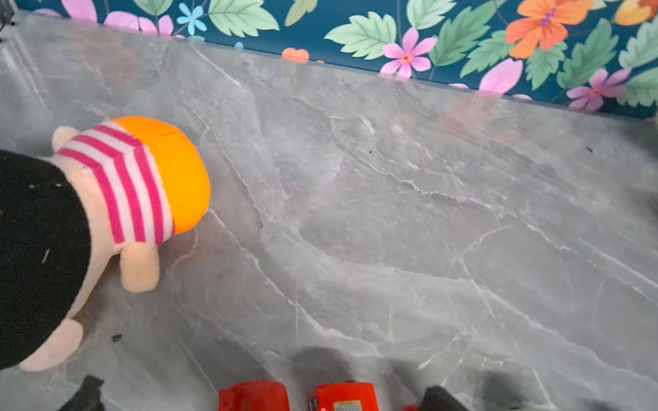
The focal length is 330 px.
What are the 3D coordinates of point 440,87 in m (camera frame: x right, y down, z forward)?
(0.128, -0.132, 0.432)

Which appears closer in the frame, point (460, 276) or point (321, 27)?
point (460, 276)

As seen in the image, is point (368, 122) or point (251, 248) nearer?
point (251, 248)

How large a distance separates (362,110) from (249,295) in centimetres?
22.9

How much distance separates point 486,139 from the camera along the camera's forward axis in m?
0.394

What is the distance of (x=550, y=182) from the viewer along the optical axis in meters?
0.380

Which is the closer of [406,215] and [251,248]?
[251,248]

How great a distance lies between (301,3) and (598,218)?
357 millimetres

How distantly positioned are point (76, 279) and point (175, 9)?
1.021 ft

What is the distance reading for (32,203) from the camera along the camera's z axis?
0.421 ft

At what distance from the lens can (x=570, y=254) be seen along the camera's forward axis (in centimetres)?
33.1

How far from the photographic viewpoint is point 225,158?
275 mm

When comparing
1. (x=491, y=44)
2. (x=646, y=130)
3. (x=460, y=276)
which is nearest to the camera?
(x=460, y=276)

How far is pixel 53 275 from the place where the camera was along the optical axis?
0.439 ft

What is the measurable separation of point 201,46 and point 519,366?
1.314 feet

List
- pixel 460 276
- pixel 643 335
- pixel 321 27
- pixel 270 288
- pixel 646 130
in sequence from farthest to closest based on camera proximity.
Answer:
pixel 646 130 > pixel 321 27 > pixel 643 335 > pixel 460 276 > pixel 270 288

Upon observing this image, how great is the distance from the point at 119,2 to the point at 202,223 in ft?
0.904

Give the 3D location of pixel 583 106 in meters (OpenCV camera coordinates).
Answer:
(0.312, -0.116, 0.484)

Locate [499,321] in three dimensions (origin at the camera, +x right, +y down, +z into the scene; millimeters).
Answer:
(124, 83, 271)

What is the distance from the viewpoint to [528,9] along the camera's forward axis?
0.389m

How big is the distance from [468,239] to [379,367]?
0.140 m

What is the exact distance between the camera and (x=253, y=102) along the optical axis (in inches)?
12.81

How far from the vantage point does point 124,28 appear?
0.334 metres
